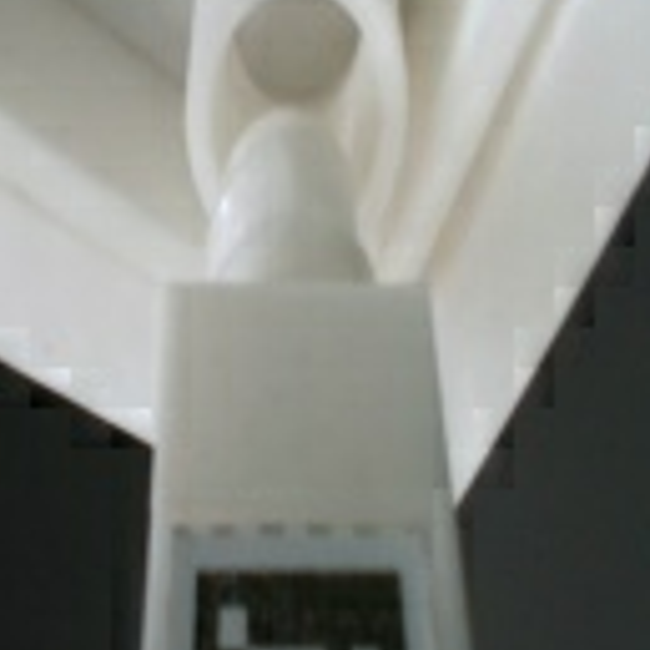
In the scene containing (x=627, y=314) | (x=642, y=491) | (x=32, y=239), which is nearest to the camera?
(x=32, y=239)

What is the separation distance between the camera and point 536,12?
0.382 ft

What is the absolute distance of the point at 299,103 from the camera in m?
0.146

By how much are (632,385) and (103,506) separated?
0.121 meters

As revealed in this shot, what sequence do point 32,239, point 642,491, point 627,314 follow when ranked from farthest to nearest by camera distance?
point 642,491 → point 627,314 → point 32,239

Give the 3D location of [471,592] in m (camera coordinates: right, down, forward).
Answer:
(0.037, 0.038, 0.204)

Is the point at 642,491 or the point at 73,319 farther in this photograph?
the point at 642,491

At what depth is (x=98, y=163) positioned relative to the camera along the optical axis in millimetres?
122

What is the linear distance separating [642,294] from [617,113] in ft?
0.184

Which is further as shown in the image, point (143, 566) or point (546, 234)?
point (143, 566)

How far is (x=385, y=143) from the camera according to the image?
0.121m

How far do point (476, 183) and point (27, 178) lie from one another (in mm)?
69

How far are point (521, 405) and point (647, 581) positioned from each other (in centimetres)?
5.1

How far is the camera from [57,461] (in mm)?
180

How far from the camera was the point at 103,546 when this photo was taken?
191 millimetres

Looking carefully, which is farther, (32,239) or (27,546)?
(27,546)

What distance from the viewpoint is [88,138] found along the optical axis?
12.4 centimetres

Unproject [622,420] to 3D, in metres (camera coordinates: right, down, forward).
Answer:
(0.065, 0.012, 0.185)

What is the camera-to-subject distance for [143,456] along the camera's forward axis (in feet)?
0.592

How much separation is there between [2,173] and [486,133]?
7.3 cm

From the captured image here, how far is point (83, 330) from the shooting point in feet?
0.429

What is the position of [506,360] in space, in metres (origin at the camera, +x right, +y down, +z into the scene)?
(0.031, 0.004, 0.140)
